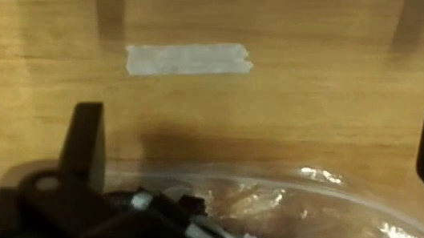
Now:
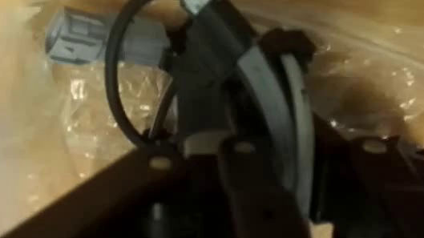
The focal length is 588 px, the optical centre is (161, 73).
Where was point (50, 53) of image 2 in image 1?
hidden
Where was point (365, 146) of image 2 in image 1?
on the gripper
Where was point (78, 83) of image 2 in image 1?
hidden
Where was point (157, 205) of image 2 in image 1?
on the gripper
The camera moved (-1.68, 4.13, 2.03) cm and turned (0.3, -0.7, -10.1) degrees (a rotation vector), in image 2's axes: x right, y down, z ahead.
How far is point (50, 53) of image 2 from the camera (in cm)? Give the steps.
In image 1: hidden, so can't triangulate
Estimated depth ≈ 19.0 cm
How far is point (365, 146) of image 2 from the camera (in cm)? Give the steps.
In image 1: it moves with the camera, so can't triangulate
Estimated depth ≈ 12.9 cm
